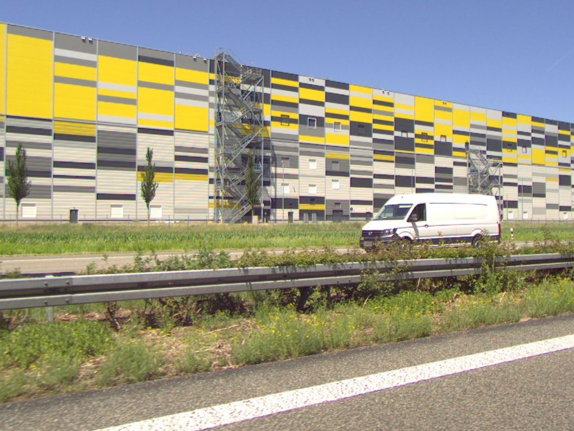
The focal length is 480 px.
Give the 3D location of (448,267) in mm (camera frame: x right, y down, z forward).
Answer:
(2787, 861, 8603)

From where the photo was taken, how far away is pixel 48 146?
230 feet

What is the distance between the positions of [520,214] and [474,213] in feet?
11.5

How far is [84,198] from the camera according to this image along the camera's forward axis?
73.0 metres

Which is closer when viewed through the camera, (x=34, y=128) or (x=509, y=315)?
(x=509, y=315)

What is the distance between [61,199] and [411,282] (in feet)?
239

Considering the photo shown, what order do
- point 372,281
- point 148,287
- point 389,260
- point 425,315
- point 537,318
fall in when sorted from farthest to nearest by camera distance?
point 372,281
point 389,260
point 537,318
point 425,315
point 148,287

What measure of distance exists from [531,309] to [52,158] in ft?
245

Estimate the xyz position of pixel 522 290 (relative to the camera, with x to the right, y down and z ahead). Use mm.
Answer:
(3952, 1202, 8437)

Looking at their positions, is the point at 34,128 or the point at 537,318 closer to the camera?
the point at 537,318

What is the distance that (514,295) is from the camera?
867cm

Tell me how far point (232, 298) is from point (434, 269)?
358 cm

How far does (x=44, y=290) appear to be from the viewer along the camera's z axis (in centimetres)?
511

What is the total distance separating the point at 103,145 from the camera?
74.5 m

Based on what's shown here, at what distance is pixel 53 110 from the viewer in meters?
70.4

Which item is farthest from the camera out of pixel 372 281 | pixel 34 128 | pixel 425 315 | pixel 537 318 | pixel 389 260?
pixel 34 128

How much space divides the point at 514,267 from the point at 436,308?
327 cm

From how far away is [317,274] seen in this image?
277 inches

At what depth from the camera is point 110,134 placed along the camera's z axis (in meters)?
75.0

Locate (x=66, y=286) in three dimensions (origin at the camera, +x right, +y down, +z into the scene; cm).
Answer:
(-246, 76, 526)

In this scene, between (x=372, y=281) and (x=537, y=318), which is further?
(x=372, y=281)

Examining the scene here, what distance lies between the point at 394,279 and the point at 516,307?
1.77 metres

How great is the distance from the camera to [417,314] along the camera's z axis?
19.5ft
